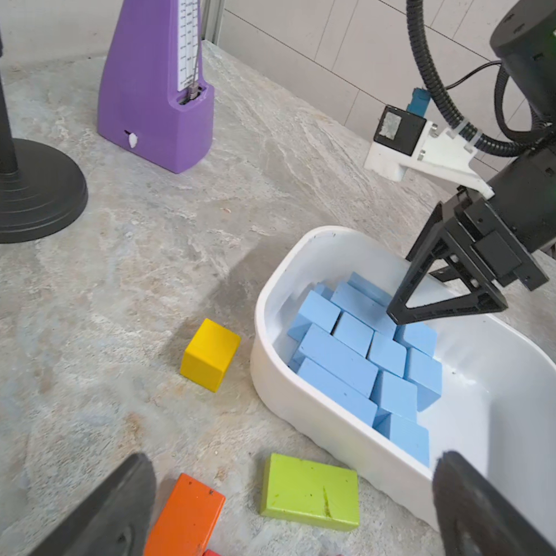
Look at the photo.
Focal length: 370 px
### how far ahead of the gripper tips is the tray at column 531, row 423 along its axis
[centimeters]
14.3 centimeters

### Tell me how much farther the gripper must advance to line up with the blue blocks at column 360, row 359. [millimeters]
155 millimeters

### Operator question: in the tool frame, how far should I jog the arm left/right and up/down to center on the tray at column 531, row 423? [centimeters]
18.5 centimeters to the right, 15.9 centimeters down

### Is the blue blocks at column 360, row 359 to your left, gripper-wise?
nope

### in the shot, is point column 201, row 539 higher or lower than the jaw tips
lower

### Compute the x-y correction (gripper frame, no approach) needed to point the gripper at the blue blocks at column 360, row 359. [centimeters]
4.8 centimeters to the right, 10.8 centimeters down

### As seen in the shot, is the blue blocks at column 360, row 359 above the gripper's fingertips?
yep

